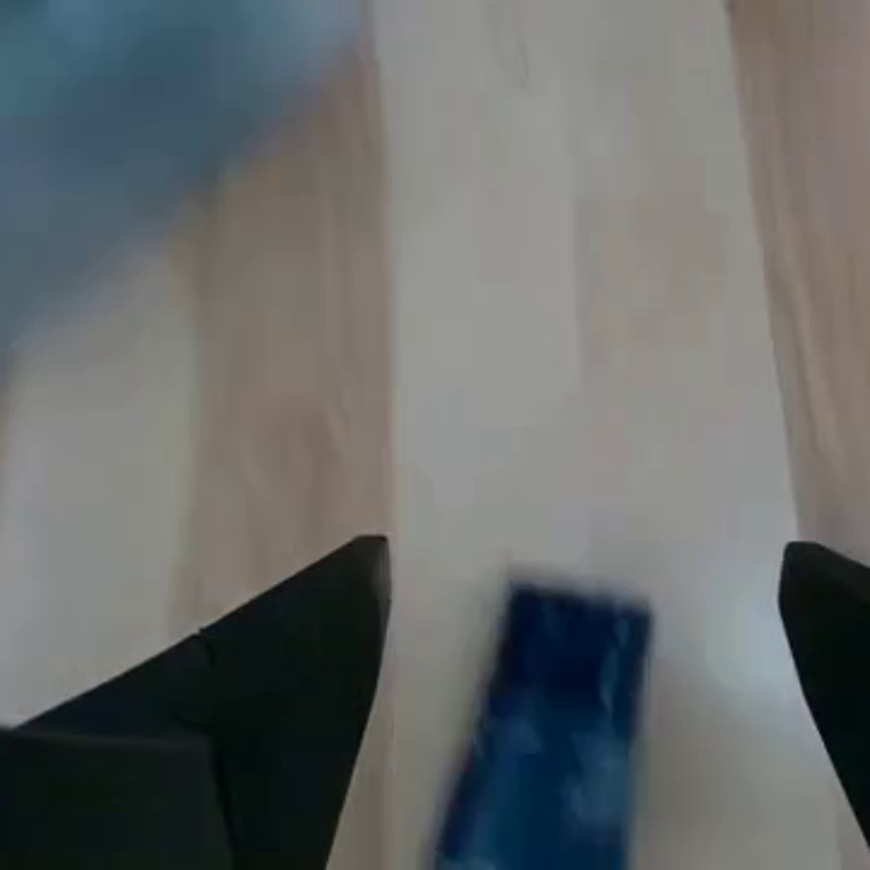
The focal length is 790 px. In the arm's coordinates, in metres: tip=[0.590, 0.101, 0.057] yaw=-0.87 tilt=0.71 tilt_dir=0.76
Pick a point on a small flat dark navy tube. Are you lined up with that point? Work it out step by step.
Small flat dark navy tube: pixel (561, 702)
Spot straight below the gripper: (579, 608)
Offset right in the image ≈ -0.004 m
Offset up in the image ≈ -0.017 m
Image right, in the arm's axes = (cos(yaw), sin(yaw)) = (cos(-0.87), sin(-0.87)) = (0.645, -0.764)
Image up, in the arm's axes = (-sin(yaw), cos(yaw)) = (0.764, 0.645)
Move = offset right * image right + offset up * image up = -0.004 * (0.645, -0.764) + (-0.017) * (0.764, 0.645) = (-0.016, -0.008) m
Goal = tip + move = (0.590, 0.101) + (-0.016, -0.008) = (0.574, 0.093) m
Length of the move = sqrt((-0.016)^2 + (-0.008)^2) = 0.018 m
Lined up (within 0.02 m)? 0.018 < 0.02, so yes
